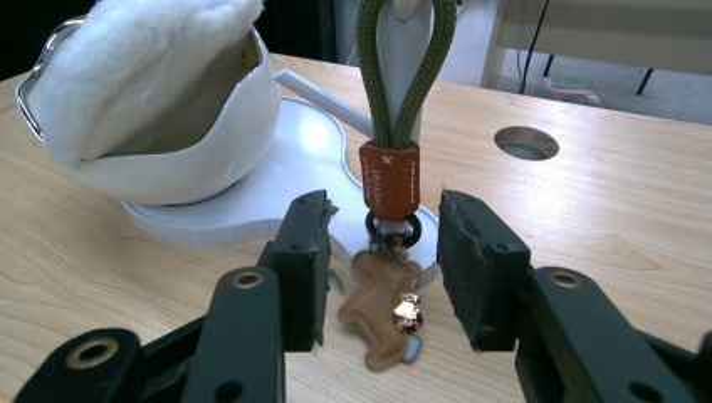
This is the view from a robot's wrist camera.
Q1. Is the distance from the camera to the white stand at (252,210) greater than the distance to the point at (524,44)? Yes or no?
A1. no

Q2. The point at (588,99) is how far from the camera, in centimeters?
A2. 163.3 cm

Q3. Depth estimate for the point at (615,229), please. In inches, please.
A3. 8.9 in

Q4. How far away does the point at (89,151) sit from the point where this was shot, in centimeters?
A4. 16.4 cm

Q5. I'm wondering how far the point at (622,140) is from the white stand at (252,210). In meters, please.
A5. 0.297 m

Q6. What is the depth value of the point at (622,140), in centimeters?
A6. 29.7 cm

